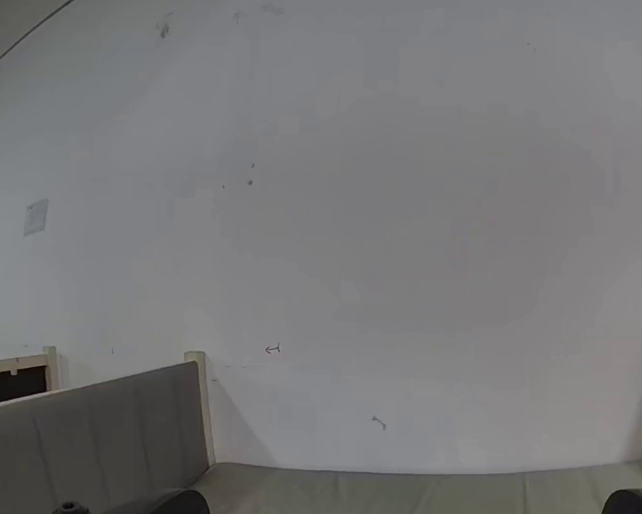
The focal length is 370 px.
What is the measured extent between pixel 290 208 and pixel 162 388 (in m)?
0.663

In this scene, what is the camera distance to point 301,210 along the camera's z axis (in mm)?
1180

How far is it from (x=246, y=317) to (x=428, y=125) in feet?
2.746

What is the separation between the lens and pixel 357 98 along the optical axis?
1186 mm

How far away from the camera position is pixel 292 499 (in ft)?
2.759

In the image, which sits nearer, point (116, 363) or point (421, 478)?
point (421, 478)

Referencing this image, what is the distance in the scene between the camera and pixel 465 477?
87.7 centimetres

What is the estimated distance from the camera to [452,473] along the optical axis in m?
0.927

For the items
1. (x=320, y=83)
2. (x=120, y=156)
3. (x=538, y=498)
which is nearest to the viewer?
(x=538, y=498)

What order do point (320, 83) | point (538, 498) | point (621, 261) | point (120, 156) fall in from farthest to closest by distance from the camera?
point (120, 156) > point (320, 83) > point (621, 261) > point (538, 498)

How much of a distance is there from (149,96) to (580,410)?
1999 mm

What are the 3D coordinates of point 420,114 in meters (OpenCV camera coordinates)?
(0.298, -0.468, 1.119)

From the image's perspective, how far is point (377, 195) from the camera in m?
1.118

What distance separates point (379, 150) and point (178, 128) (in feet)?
2.604

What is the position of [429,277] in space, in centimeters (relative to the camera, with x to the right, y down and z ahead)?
(31.2, 5.5, 104.1)

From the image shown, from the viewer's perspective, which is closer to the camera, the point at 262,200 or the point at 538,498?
the point at 538,498

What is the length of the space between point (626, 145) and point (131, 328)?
1863 mm

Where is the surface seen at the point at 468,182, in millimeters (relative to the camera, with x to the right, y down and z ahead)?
(431, -236, 1047)

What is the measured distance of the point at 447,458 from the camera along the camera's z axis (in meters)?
0.943

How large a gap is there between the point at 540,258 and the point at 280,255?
0.794 metres

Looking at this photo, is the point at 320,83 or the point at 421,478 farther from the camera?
the point at 320,83

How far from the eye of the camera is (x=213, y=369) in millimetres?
1194

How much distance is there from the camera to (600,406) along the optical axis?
83.1cm
